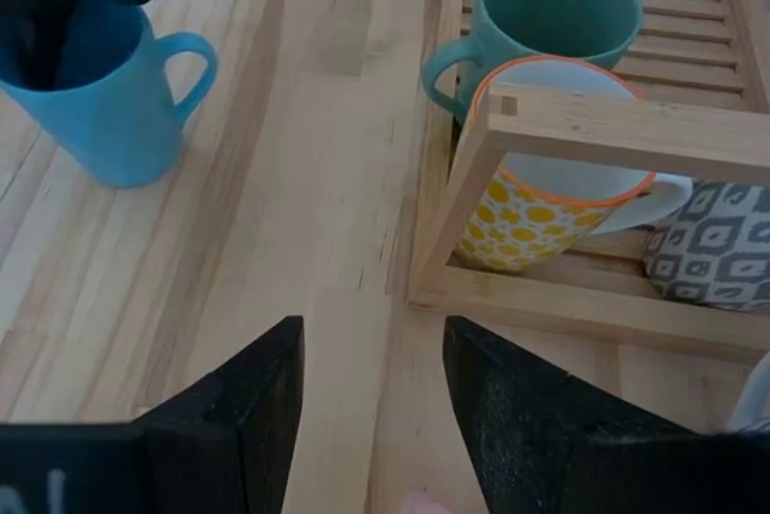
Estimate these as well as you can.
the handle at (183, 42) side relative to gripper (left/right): Left
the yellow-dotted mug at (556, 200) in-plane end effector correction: Right 8cm, up 1cm
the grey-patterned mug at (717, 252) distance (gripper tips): 22cm
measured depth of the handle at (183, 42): 26cm
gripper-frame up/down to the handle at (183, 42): Up 8cm
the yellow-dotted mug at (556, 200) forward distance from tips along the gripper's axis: 9cm
